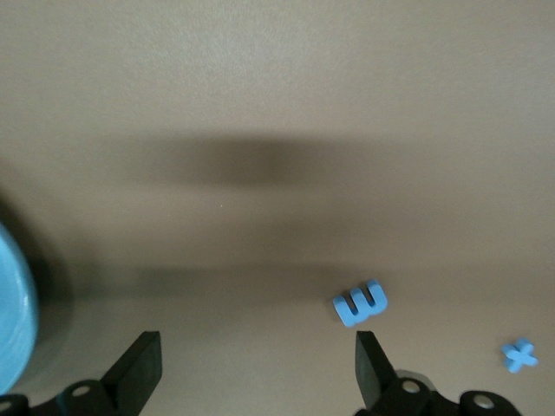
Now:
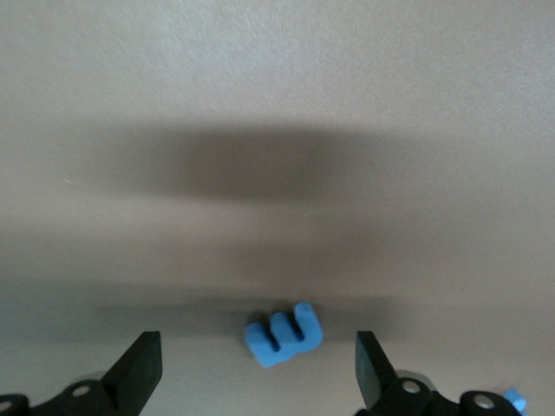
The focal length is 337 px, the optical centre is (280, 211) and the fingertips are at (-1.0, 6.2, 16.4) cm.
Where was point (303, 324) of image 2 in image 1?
[374, 294]
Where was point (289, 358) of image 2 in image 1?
[365, 319]
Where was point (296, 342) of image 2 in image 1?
[369, 307]
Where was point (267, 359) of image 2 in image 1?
[349, 320]
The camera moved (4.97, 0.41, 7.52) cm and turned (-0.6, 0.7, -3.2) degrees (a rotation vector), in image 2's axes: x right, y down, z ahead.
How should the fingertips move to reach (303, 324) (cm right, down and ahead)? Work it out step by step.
Same point in image 1: (374, 294)
Lens distortion: small
Corrected for the turn = (374, 294) rotated by (0.6, -0.7, 3.2) degrees = (365, 295)
Shift in x = 365 − 303 = 62 px
Pixels from centre = 365 − 280 = 85 px
Depth = (focal length × move right − pixels from centre × move ahead) / shift = (337 × 4.97 − 85 × 7.52) / 62 = (1674.89 − 639.2) / 62 = 1035.69 / 62 = 16.7 cm
Right of the camera = (x − centre x) × depth / focal length = (303 − 280) × 16.7 / 337 = 1.1 cm
Down from the camera = (y − centre y) × depth / focal length = (324 − 211) × 16.7 / 337 = 5.6 cm
Offset = (right, down, depth) − fingertips = (1.1, 5.6, 16.7) − (-1.0, 6.2, 16.4) = (2.1, -0.6, 0.3) cm
Between the fingers? maybe
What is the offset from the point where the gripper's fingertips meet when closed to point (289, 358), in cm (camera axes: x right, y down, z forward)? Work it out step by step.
Same point in image 1: (365, 319)
Lens distortion: small
Corrected for the turn = (365, 319) rotated by (0.6, -0.7, 3.2) degrees = (354, 319)
Shift in x = 354 − 289 = 65 px
Pixels from centre = 354 − 280 = 74 px
Depth = (focal length × move right − pixels from centre × move ahead) / shift = (337 × 4.97 − 74 × 7.52) / 65 = (1674.89 − 556.48) / 65 = 1118.41 / 65 = 17.2 cm
Right of the camera = (x − centre x) × depth / focal length = (289 − 280) × 17.2 / 337 = 0.5 cm
Down from the camera = (y − centre y) × depth / focal length = (358 − 211) × 17.2 / 337 = 7.5 cm
Offset = (right, down, depth) − fingertips = (0.5, 7.5, 17.2) − (-1.0, 6.2, 16.4) = (1.5, 1.3, 0.8) cm
Between the fingers? maybe
